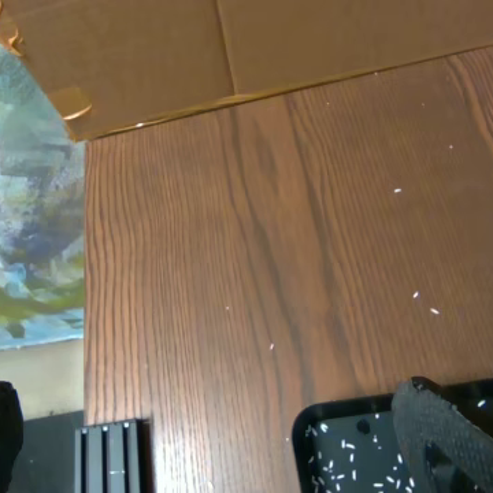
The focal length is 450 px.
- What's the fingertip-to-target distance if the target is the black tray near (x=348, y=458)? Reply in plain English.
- The gap between the jaw tips and the black tray near (x=348, y=458) is about 328 millimeters.
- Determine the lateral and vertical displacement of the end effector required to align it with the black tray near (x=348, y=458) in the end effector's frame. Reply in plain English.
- To line the gripper up with the black tray near (x=348, y=458) in its own frame, it should move 120 millimeters right and 245 millimeters down.
